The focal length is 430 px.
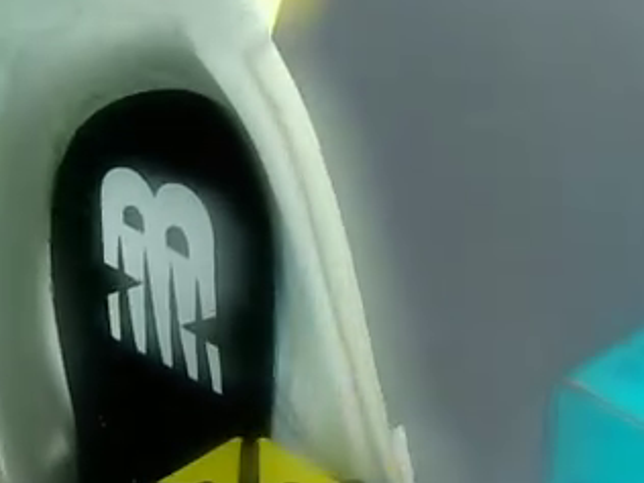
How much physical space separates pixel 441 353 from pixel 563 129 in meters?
0.121

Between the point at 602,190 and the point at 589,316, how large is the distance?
2.51 inches

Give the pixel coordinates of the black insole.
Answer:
(157,257)

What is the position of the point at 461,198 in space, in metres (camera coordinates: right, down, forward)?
(0.056, -0.018, 0.165)

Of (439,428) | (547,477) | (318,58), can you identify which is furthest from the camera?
(547,477)

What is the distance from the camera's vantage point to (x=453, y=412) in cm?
17.0

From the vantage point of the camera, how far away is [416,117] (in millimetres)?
159

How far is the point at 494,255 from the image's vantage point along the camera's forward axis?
0.170 meters

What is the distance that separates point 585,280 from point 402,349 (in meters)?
0.108

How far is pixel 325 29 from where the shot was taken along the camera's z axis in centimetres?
14.8

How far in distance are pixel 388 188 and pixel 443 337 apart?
0.063 metres

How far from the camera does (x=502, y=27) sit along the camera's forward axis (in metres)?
0.169

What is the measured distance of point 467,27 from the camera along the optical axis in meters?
0.164

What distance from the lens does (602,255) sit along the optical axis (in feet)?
0.621

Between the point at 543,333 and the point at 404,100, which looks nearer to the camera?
the point at 404,100

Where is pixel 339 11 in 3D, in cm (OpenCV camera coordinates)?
(1.0, -8.9, 14.9)

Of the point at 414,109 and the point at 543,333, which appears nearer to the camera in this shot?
the point at 414,109

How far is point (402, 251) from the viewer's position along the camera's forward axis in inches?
6.27
